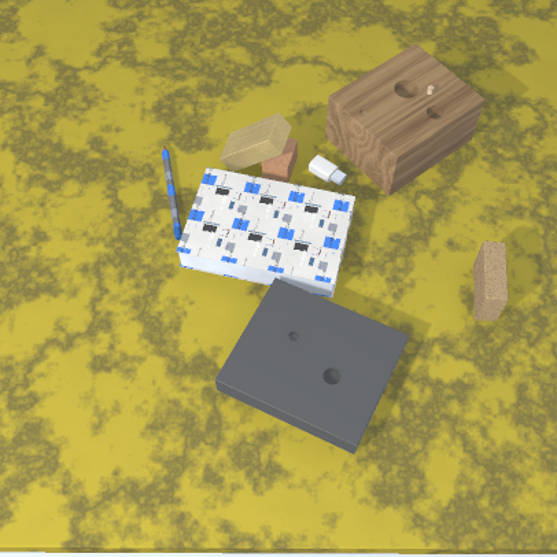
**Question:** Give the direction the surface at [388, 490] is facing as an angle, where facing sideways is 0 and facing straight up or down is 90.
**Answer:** around 90 degrees

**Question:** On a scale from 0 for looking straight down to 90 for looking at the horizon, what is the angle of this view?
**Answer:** around 31 degrees

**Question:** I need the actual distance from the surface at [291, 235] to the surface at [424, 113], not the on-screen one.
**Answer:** around 215 mm

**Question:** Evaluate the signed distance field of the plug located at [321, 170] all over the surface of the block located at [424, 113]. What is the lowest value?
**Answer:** around 26 mm

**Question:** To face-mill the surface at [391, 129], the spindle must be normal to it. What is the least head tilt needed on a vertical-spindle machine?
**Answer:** around 0 degrees

